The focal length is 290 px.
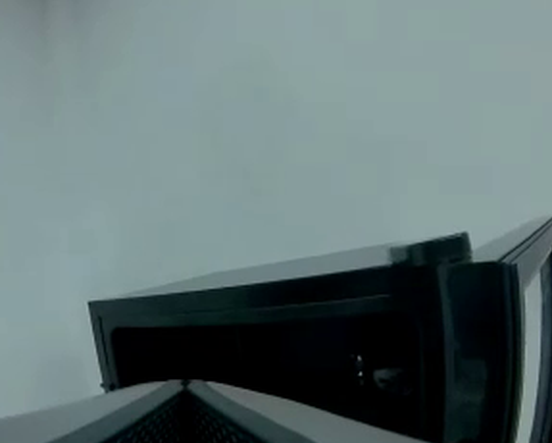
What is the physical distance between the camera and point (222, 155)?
69.4cm

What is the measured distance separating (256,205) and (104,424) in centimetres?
61.4

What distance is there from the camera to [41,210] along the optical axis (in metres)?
0.763

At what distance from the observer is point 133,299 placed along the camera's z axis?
284mm

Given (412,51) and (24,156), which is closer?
(412,51)

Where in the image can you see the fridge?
(289, 330)

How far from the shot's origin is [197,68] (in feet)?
2.361

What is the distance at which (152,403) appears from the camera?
80 millimetres

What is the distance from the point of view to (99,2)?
85.9cm

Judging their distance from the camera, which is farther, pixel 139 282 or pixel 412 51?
pixel 139 282

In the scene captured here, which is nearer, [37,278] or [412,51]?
[412,51]

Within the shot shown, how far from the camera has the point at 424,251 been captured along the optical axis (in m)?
0.177

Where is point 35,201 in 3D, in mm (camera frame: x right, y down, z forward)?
(-784, -87, 751)

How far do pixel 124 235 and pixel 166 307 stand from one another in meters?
0.609

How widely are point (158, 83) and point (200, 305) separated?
2.420ft

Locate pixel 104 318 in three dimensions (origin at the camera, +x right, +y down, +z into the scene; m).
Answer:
(-0.200, 0.116, 0.291)

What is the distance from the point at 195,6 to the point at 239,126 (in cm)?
41.9

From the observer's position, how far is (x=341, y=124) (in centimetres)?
61.2
